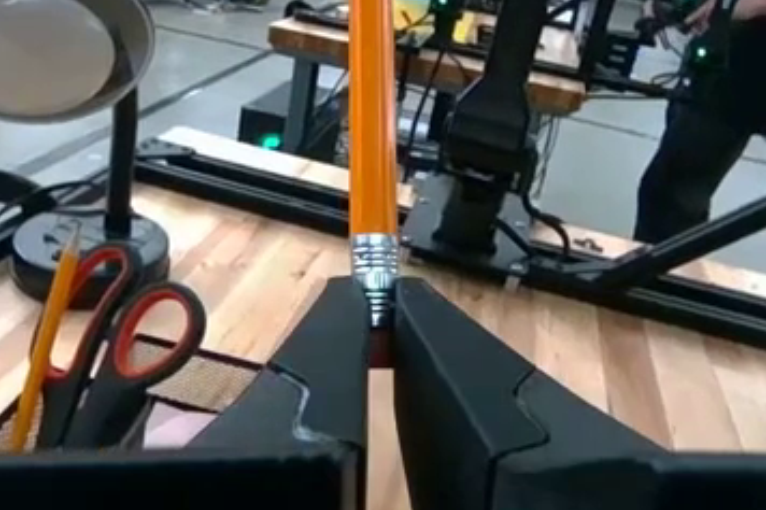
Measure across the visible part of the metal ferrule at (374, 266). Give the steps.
Physical span ≈ 1.4 cm
Opposite edges: (374, 233), (374, 326)
Span in the image = 326 - 233 = 93 px
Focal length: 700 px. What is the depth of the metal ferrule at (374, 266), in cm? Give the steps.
Distance = focal length * physical span / span in the image = 700 * 1.4 / 93 = 10.5 cm
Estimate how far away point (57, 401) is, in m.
0.31
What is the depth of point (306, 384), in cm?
7.0
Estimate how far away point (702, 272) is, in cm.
73.6
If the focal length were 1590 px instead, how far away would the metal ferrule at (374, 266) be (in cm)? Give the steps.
Distance = focal length * physical span / span in the image = 1590 * 1.4 / 93 = 23.9 cm
